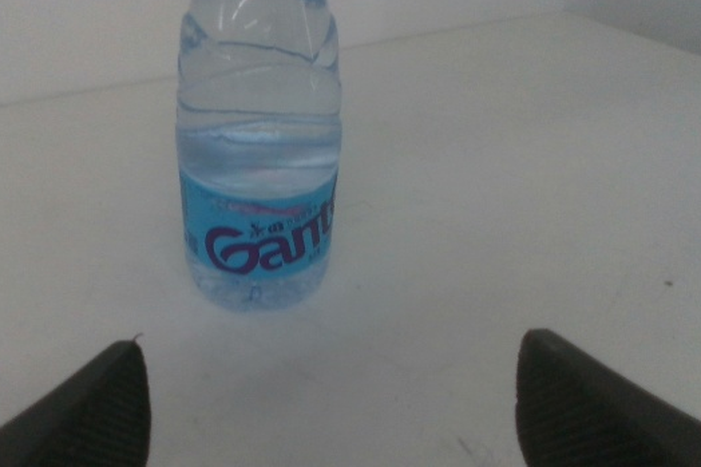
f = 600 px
[request] How far forward of the tool tip is the bottle, along the tool axis? No need to be exact. Reply in plain English.
[reply] 11 cm ahead.
[request] In image terms, is the bottle left of the end effector?
[reply] Yes
